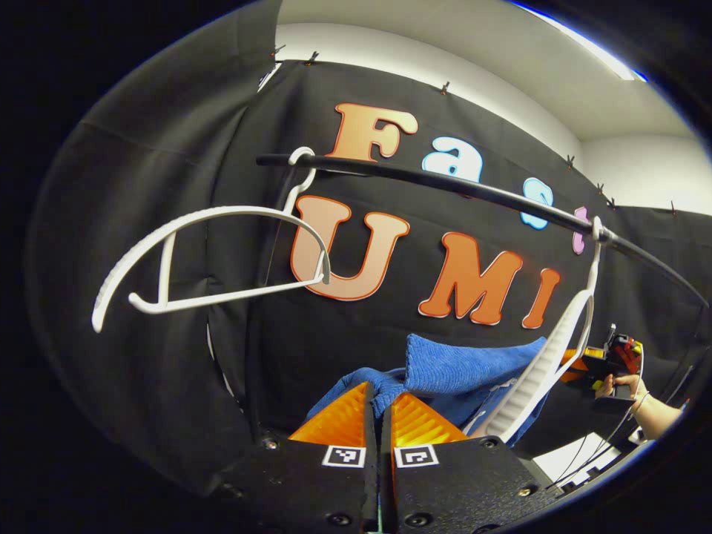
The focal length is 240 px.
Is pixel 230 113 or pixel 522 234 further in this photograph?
pixel 522 234

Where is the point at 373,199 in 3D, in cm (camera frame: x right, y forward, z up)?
(4.9, 68.1, 22.8)

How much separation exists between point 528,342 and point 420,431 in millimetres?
1108

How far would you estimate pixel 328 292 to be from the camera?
2.350 feet

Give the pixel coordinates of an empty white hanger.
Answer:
(203, 252)

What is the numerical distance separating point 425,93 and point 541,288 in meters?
1.051

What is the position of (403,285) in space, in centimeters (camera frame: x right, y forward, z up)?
(15.0, 73.2, -6.8)

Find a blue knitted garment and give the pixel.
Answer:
[455,367]

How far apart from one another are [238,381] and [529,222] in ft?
4.516

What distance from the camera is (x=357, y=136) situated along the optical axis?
65.9cm

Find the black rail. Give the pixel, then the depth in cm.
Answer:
(470,188), 19.9 cm

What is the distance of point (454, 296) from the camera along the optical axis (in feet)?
2.477

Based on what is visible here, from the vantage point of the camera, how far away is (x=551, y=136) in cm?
78.5

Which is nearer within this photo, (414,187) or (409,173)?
(409,173)

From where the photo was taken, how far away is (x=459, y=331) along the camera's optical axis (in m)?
0.782

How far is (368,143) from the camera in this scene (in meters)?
0.666

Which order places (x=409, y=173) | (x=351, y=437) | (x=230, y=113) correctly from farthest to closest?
(x=230, y=113), (x=409, y=173), (x=351, y=437)

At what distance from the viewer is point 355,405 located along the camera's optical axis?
104mm

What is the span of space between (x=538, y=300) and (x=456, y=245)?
519mm

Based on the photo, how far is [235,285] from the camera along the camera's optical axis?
0.701 metres
